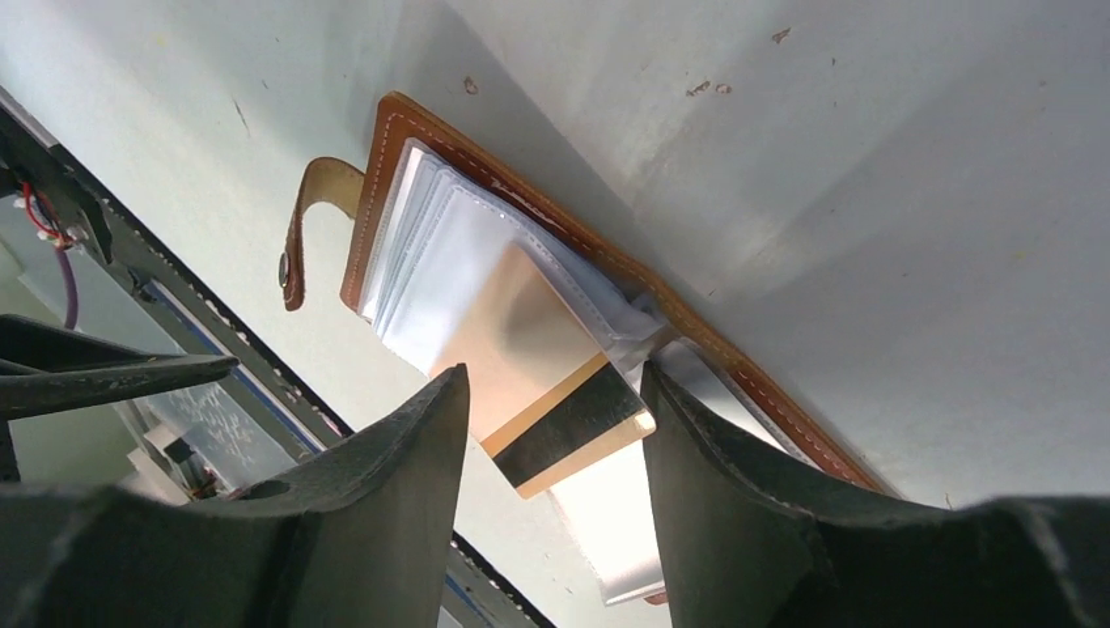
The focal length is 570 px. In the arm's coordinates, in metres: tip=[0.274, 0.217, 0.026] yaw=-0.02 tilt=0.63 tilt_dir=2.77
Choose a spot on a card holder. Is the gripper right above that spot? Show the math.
Card holder: pixel (406, 121)
Spot straight below the gripper: (553, 378)
Offset right in the image ~ -0.053 m
Offset up in the image ~ 0.054 m
Image right, in the arm's axes = (cos(yaw), sin(yaw)) = (cos(-0.02), sin(-0.02)) = (1.000, -0.020)
Image up, in the arm's axes = (-sin(yaw), cos(yaw)) = (0.020, 1.000)
Move = offset right * image right + offset up * image up = -0.053 * (1.000, -0.020) + 0.054 * (0.020, 1.000) = (-0.052, 0.055) m
Goal = tip + move = (0.274, 0.217) + (-0.052, 0.055) = (0.222, 0.272) m
Distance to move = sqrt((-0.052)**2 + 0.055**2) = 0.076 m
Lined up (within 0.02 m)? 0.076 >= 0.02, so no
